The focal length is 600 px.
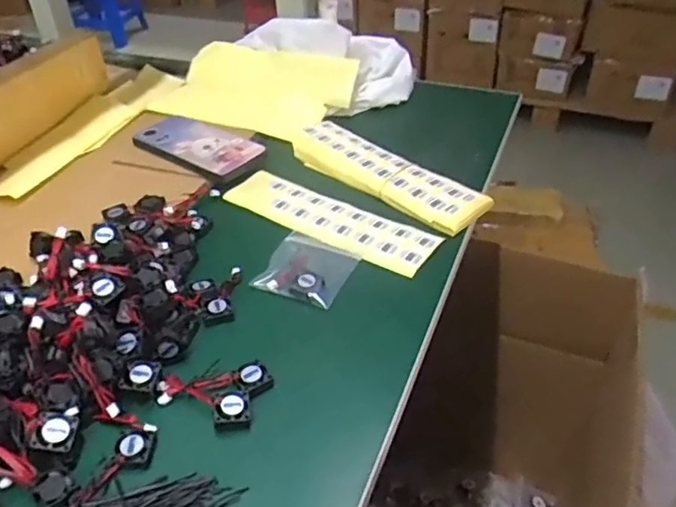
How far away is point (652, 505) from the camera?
750mm

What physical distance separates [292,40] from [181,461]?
56.6cm

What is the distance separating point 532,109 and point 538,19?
0.266 metres

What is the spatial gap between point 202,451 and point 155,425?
0.039 metres

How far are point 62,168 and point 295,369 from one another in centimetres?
40.2

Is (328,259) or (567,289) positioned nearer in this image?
(328,259)

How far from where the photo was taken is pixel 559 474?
39.98 inches

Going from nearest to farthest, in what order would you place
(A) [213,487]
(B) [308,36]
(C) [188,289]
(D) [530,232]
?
(A) [213,487] < (C) [188,289] < (B) [308,36] < (D) [530,232]

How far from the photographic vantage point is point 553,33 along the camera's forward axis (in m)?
1.594

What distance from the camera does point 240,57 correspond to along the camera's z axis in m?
0.817

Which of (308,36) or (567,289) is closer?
(308,36)

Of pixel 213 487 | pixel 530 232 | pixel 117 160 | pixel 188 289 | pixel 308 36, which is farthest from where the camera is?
pixel 530 232

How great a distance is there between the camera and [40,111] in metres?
0.712

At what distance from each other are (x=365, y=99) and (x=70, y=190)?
0.373 meters

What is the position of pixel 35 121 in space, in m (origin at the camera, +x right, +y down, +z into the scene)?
(-0.358, -0.157, 0.711)

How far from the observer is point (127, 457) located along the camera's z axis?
0.406m

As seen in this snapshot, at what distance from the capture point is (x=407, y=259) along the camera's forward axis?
22.02 inches

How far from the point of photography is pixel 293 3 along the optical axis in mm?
778

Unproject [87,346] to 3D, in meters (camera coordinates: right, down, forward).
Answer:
(-0.183, 0.068, 0.439)

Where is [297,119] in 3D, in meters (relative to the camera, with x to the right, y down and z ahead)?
(-0.051, -0.168, 0.752)

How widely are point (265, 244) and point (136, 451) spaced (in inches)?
9.32

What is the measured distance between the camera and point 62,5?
939 millimetres

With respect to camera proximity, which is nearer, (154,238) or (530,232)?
(154,238)
